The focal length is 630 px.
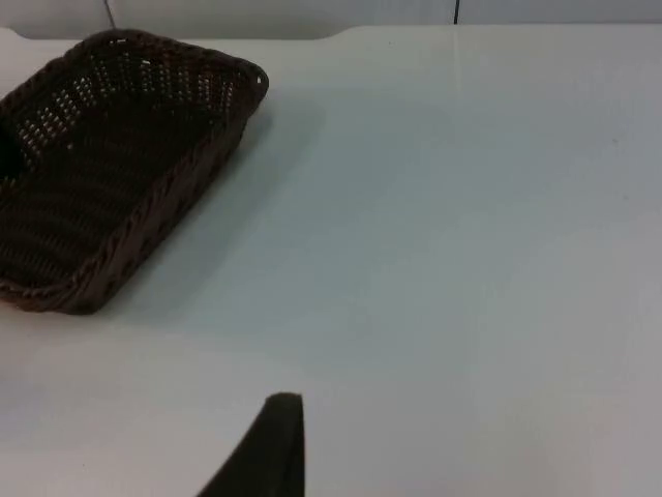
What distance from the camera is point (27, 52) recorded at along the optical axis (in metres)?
0.711

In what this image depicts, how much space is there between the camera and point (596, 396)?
0.418m

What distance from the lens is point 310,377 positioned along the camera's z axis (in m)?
0.435

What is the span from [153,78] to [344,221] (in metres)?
0.246

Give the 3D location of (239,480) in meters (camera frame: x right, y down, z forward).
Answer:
(-0.012, 0.028, 0.083)

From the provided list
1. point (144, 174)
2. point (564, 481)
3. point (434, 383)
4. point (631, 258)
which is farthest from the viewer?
point (144, 174)

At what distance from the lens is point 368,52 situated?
2.257ft

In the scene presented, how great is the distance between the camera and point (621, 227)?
0.512 m

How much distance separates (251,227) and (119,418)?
0.611 ft

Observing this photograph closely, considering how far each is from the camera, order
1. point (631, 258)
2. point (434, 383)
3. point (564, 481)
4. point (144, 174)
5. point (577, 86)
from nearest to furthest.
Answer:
point (564, 481) → point (434, 383) → point (631, 258) → point (144, 174) → point (577, 86)

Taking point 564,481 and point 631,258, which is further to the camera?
point 631,258

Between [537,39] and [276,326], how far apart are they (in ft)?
1.485

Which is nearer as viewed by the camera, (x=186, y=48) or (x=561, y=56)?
(x=186, y=48)

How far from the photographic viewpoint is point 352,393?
426mm

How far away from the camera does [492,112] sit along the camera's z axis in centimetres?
61.4

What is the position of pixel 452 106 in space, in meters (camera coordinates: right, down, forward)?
(0.121, -0.158, 0.622)

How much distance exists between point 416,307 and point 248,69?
26.3cm

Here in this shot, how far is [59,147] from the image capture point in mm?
584

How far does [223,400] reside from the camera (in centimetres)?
42.7

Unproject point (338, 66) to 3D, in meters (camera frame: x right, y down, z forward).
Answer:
(0.010, -0.212, 0.672)

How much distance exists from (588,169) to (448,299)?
19.5cm

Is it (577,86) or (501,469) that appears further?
(577,86)

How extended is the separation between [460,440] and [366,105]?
0.356 meters
